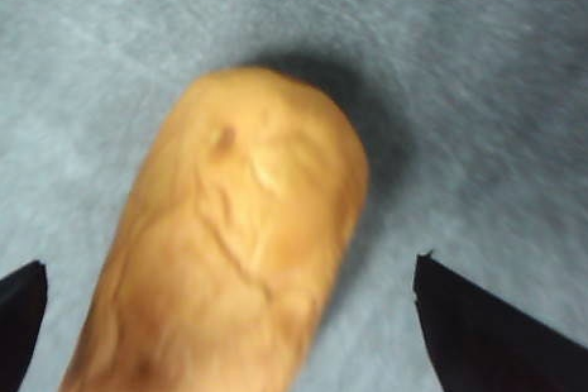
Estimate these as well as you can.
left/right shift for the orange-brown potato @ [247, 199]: right 2 mm
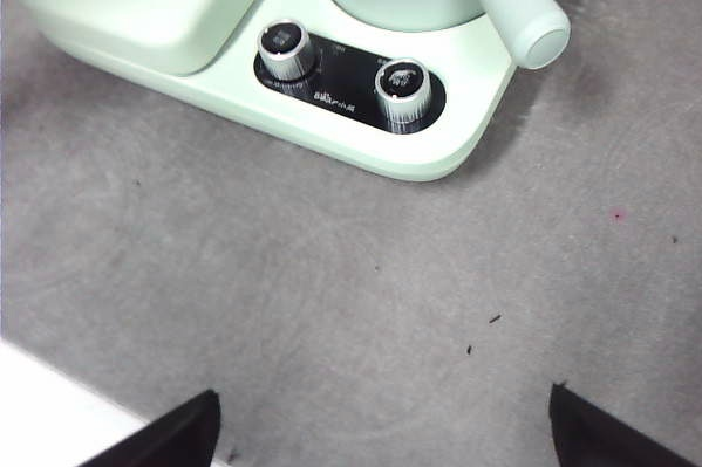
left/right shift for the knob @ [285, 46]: left 63 mm
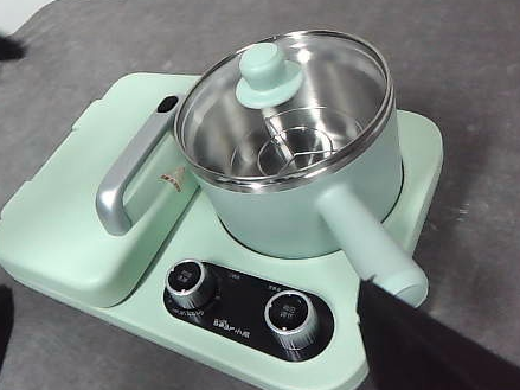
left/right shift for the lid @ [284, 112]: right 72 mm
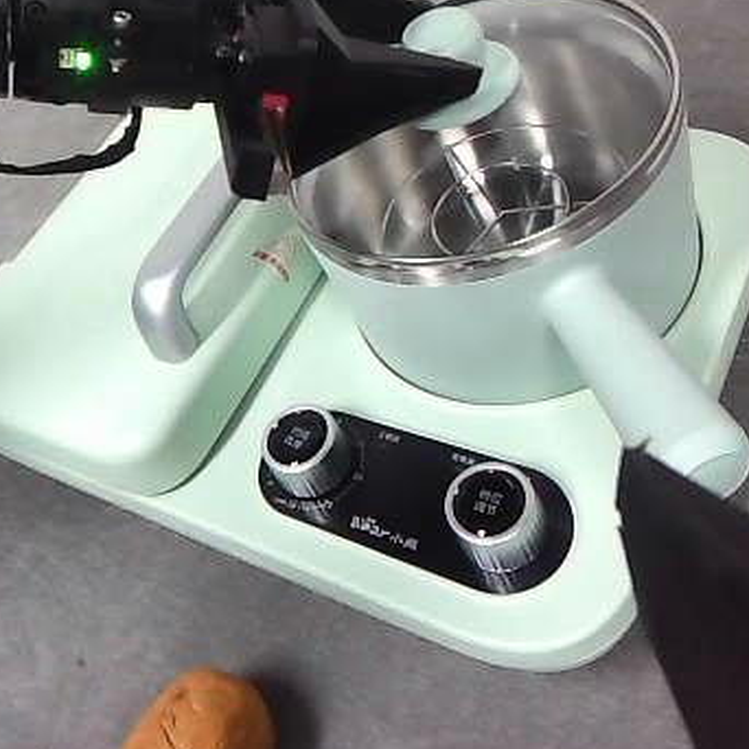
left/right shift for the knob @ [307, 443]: right 4 mm
